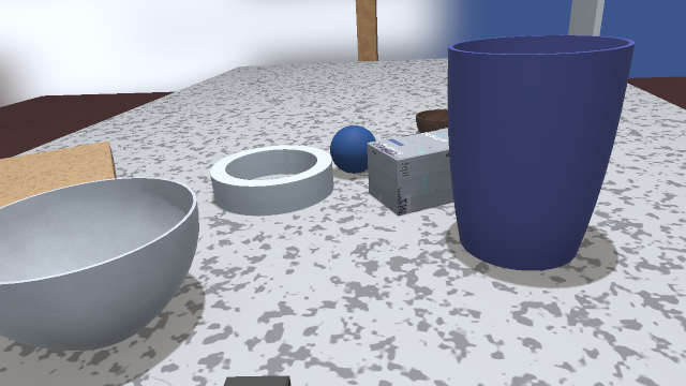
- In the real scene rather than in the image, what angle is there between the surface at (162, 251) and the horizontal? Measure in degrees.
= 87
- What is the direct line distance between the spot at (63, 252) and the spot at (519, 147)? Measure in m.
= 0.25
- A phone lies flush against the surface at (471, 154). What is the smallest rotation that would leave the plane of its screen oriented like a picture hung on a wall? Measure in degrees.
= 4
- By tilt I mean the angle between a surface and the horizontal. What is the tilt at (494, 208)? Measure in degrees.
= 83
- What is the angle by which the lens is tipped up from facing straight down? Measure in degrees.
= 67
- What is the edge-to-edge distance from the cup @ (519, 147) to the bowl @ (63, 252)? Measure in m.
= 0.14
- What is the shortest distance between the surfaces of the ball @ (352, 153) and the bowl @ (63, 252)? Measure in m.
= 0.17
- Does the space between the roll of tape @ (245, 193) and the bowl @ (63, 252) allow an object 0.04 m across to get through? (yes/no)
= yes
